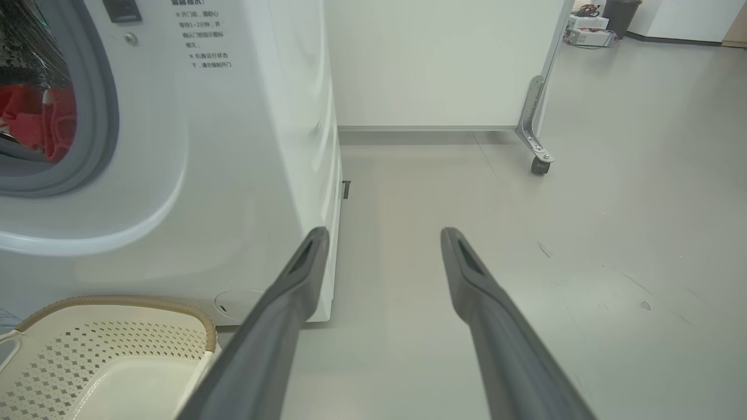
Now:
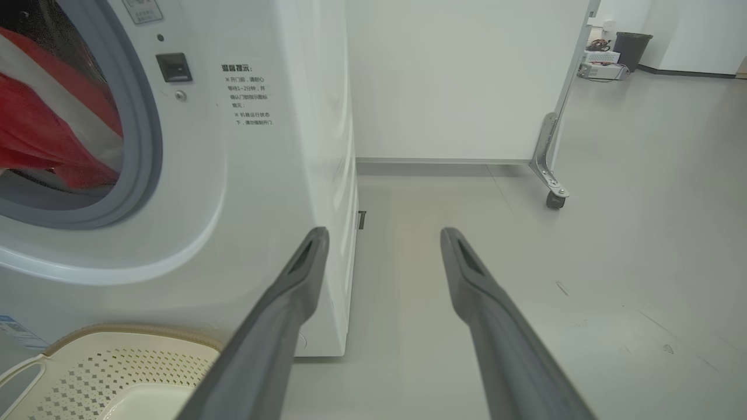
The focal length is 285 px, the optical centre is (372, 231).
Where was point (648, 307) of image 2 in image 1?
[627, 267]
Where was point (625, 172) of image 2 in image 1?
[609, 138]
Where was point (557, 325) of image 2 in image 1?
[539, 286]
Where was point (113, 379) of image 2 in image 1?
[95, 353]
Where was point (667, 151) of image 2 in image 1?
[651, 118]
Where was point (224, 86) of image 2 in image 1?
[176, 22]
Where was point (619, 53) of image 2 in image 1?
[608, 19]
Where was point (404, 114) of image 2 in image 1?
[386, 78]
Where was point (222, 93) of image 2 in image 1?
[173, 31]
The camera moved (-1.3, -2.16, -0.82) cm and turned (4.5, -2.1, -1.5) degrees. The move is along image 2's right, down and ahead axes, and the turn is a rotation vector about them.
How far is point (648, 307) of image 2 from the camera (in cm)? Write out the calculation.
Match in image 1: (627, 267)
Lens distortion: too large to triangulate
Estimated depth ≈ 57.4 cm
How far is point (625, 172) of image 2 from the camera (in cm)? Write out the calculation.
Match in image 1: (609, 138)
Lens distortion: too large to triangulate
Estimated depth ≈ 103.5 cm
